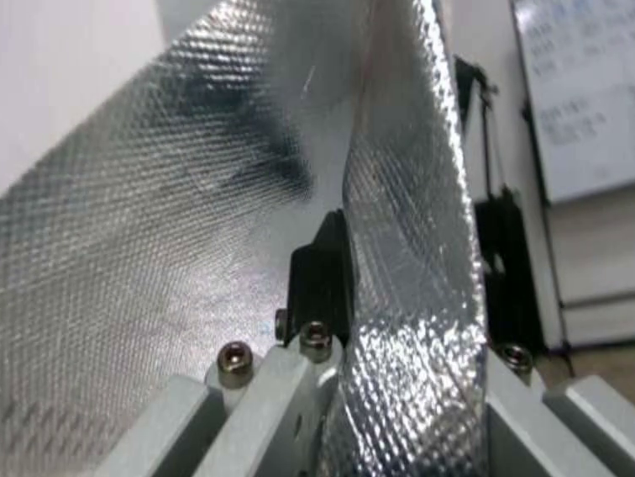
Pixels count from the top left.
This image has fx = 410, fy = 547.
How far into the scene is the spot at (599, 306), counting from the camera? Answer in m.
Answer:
Close to 2.36 meters.
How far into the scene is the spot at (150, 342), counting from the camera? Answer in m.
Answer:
Close to 0.15 meters.
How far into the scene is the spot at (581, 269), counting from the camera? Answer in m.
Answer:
Close to 2.35 meters.
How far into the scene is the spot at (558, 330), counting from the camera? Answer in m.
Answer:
Close to 2.45 meters.
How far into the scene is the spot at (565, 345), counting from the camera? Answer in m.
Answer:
Close to 2.44 meters.
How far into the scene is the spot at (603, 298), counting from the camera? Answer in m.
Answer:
Close to 2.34 meters.
